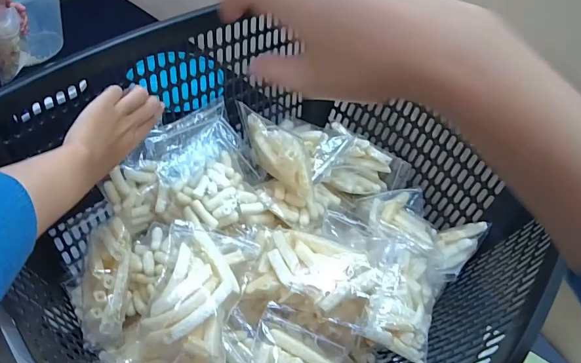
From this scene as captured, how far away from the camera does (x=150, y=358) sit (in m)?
0.352

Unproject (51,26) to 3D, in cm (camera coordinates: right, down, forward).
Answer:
(-59.2, -40.6, 84.3)

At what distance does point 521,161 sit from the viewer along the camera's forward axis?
0.132 metres

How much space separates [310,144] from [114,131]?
274mm

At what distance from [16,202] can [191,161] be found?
26.8 cm

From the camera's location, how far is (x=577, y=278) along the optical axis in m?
0.141

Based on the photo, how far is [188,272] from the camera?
378mm

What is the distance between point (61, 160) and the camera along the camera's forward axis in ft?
0.829

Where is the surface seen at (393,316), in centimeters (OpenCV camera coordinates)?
(10.0, 12.3, 35.4)

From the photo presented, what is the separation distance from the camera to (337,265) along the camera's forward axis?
38.2 centimetres

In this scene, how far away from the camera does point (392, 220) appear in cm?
50.0

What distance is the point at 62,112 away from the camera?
1.109 ft

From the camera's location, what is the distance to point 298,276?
376 millimetres

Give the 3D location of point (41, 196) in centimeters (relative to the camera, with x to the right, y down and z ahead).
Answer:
(-15.4, 0.9, 21.8)
